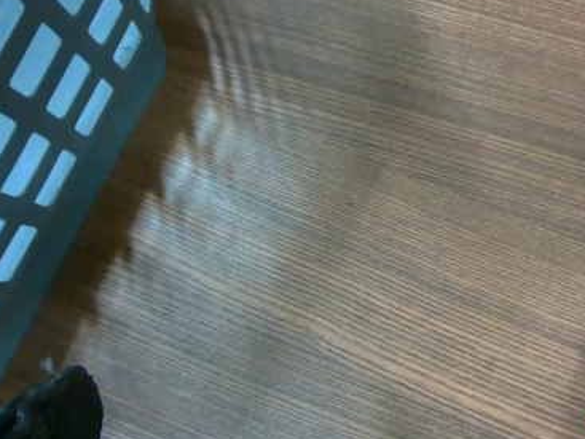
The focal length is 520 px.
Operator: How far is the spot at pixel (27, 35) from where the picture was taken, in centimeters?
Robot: about 20.3 cm
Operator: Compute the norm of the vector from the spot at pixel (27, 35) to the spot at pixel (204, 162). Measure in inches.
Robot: about 4.3 in
